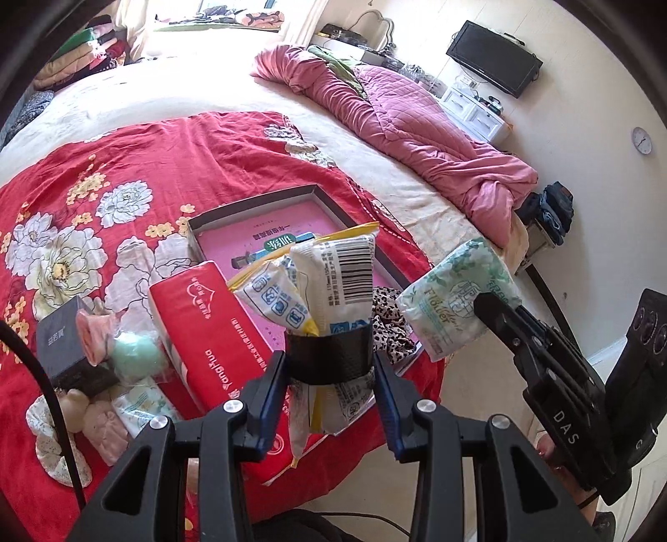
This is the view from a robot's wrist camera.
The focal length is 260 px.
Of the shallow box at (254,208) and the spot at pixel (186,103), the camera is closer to the shallow box at (254,208).
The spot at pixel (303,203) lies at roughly 40 centimetres from the camera.
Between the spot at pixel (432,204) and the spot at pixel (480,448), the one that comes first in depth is the spot at pixel (480,448).
